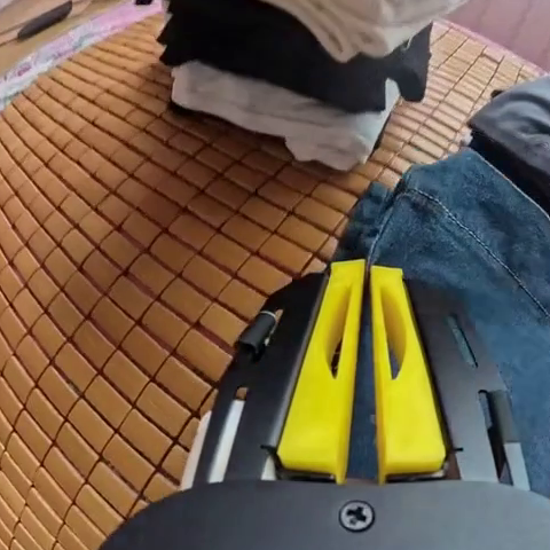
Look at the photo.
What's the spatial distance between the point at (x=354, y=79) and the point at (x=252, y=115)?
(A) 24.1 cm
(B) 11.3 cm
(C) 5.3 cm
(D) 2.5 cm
B
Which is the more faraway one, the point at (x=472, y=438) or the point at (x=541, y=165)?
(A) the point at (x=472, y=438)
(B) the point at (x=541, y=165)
B
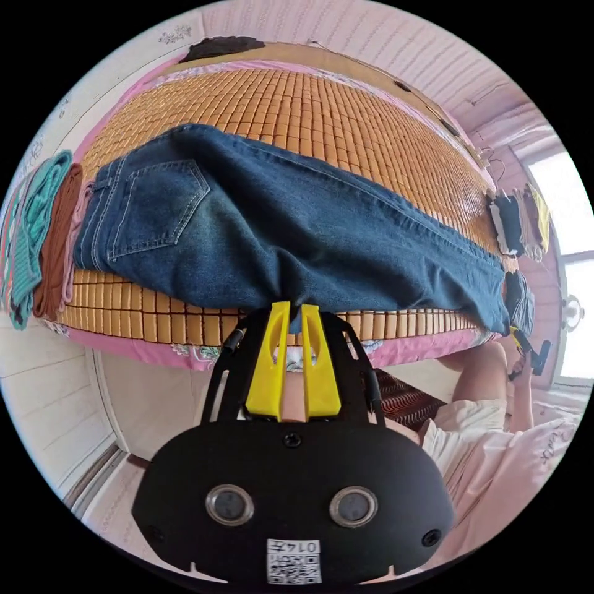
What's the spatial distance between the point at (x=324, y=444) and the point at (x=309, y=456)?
0.6 cm.
